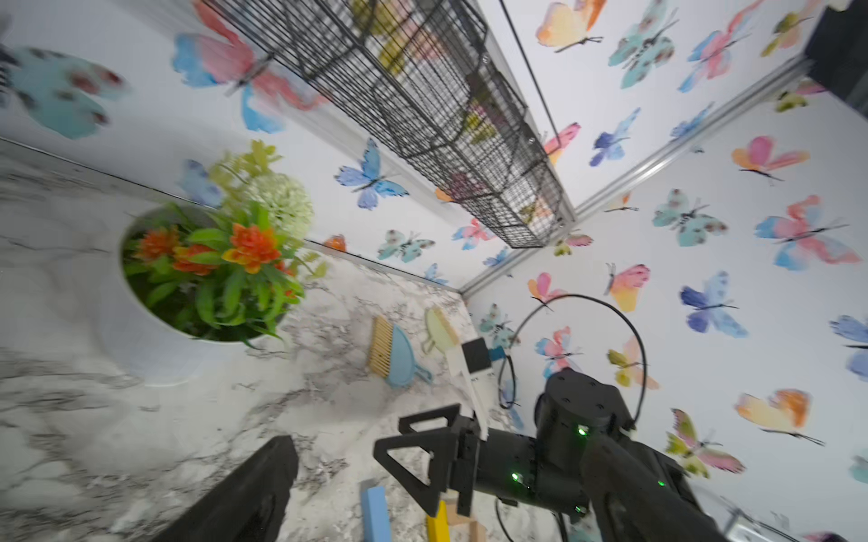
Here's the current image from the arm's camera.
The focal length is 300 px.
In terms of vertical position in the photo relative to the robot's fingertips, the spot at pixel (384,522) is further down.
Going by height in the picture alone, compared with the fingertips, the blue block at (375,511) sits lower.
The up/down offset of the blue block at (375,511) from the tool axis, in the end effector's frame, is 31.5 centimetres down.
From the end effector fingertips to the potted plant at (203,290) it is 20.7 centimetres.
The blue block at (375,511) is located 35.6 centimetres from the end effector's fingertips.
